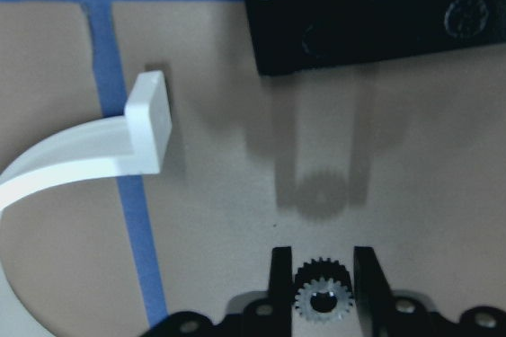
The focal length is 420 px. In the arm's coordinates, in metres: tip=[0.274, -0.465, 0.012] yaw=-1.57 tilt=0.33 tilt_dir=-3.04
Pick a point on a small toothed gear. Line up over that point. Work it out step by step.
Small toothed gear: at (324, 298)
Going straight down, the gripper lands at: (322, 272)
Error right in the picture ≈ 0.000 m
Error up in the picture ≈ -0.004 m
Picture right, in the arm's axes = (cos(yaw), sin(yaw)) = (cos(-1.57), sin(-1.57)) = (0.001, -1.000)
Picture up, in the arm's axes = (-sin(yaw), cos(yaw)) = (1.000, 0.001)
Move = error right × picture right + error up × picture up = 0.000 × (0.001, -1.000) + (-0.004) × (1.000, 0.001) = (-0.004, 0.000) m
Goal = tip + move = (0.274, -0.465) + (-0.004, 0.000) = (0.270, -0.465) m
Distance to move = √((-0.004)² + 0.000²) = 0.004 m
Lined up before the move (within 0.02 m)? 0.004 < 0.02, so yes
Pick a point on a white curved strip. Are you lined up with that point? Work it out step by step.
White curved strip: at (127, 144)
Going straight down, the gripper lands at: (322, 272)
Error right in the picture ≈ -0.063 m
Error up in the picture ≈ 0.058 m
Picture right, in the arm's axes = (cos(yaw), sin(yaw)) = (cos(-1.57), sin(-1.57)) = (0.001, -1.000)
Picture up, in the arm's axes = (-sin(yaw), cos(yaw)) = (1.000, 0.001)
Move = error right × picture right + error up × picture up = -0.063 × (0.001, -1.000) + 0.058 × (1.000, 0.001) = (0.058, 0.063) m
Goal = tip + move = (0.274, -0.465) + (0.058, 0.063) = (0.332, -0.402) m
Distance to move = √(0.058² + 0.063²) = 0.086 m
Lined up (within 0.02 m)? 0.086 ≥ 0.02, so no
